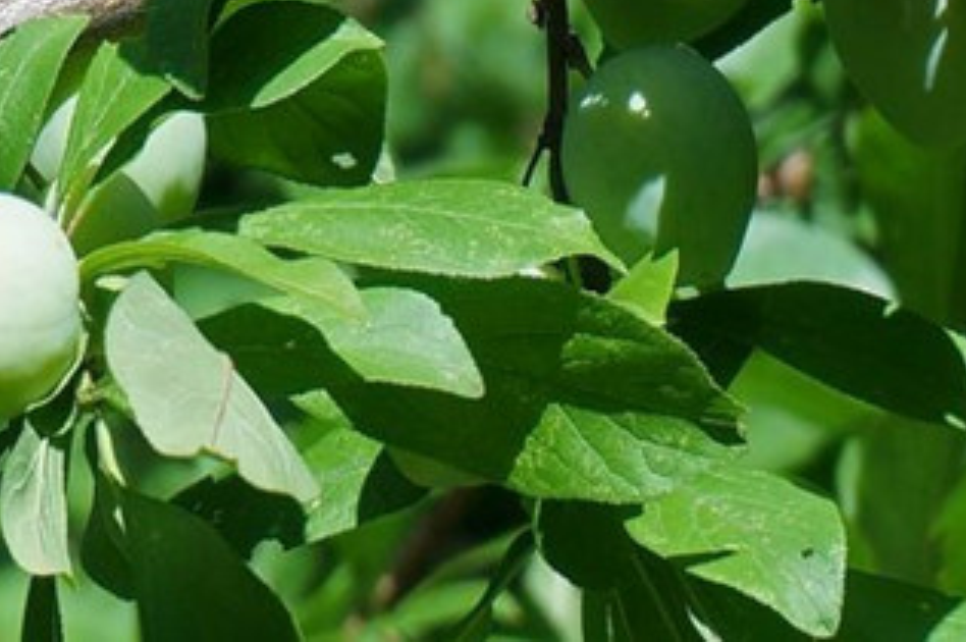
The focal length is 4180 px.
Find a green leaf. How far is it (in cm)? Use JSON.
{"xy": [548, 395], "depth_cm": 62.0}
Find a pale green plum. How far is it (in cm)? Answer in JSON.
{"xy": [661, 160], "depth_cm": 63.5}
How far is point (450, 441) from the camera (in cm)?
62.3
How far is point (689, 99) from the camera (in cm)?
64.1
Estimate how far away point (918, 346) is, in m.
0.657
